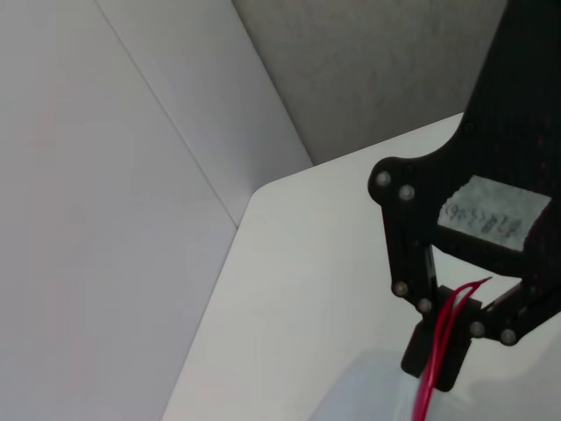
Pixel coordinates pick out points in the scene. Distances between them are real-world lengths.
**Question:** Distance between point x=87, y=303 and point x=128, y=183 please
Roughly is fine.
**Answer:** 3in

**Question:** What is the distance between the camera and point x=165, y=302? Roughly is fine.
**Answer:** 11in

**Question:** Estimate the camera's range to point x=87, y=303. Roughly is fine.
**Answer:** 9in

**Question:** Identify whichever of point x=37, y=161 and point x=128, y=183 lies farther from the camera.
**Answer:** Point x=128, y=183

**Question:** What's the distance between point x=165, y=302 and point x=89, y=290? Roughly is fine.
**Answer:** 2in

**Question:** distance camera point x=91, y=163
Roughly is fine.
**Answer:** 10in

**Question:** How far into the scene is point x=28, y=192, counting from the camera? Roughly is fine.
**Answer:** 9in

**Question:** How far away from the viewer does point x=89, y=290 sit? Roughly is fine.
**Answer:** 9in

